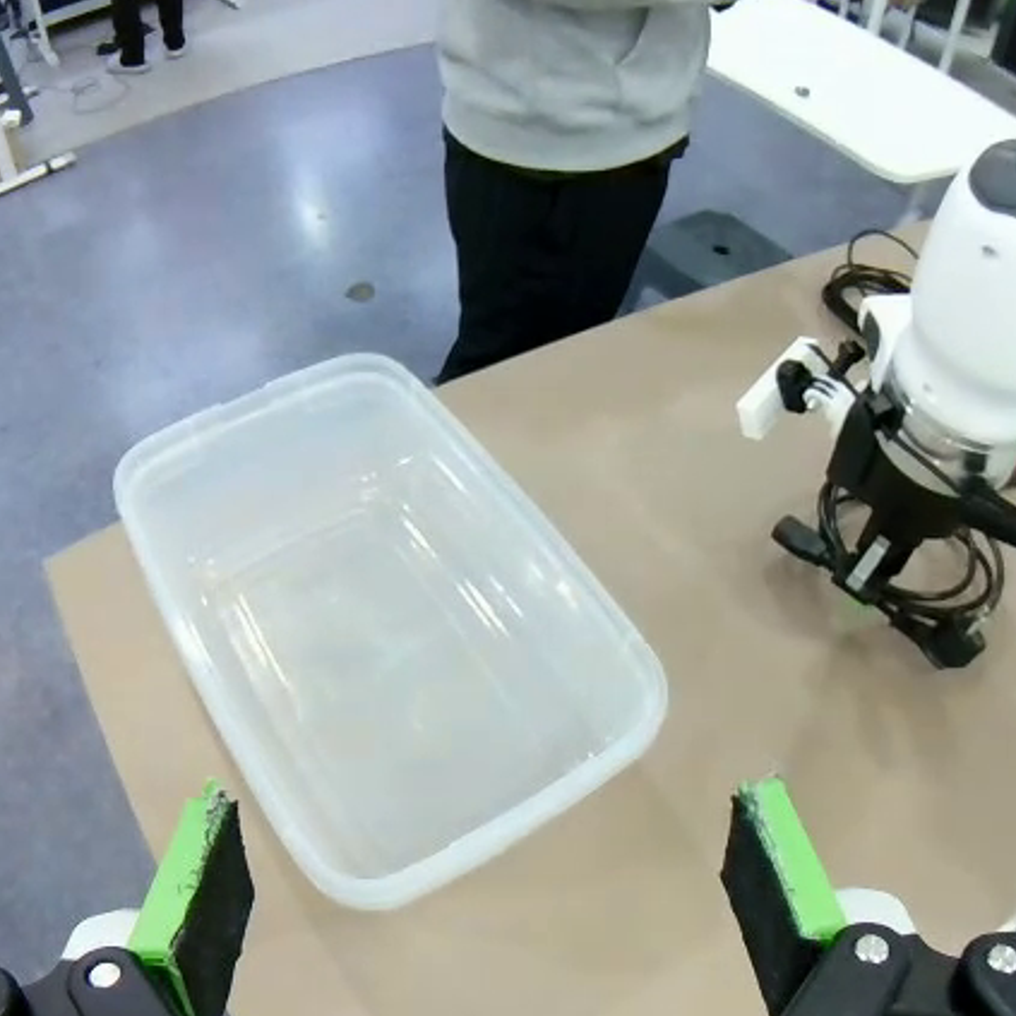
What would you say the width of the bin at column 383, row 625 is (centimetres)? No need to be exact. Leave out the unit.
22
